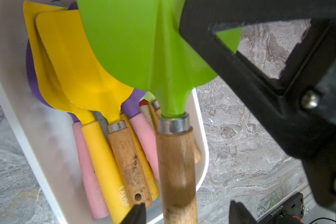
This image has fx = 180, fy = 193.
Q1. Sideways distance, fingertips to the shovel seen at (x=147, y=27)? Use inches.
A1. 0.7in to the left.

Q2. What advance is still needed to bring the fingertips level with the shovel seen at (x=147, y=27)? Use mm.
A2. Roughly 21mm.

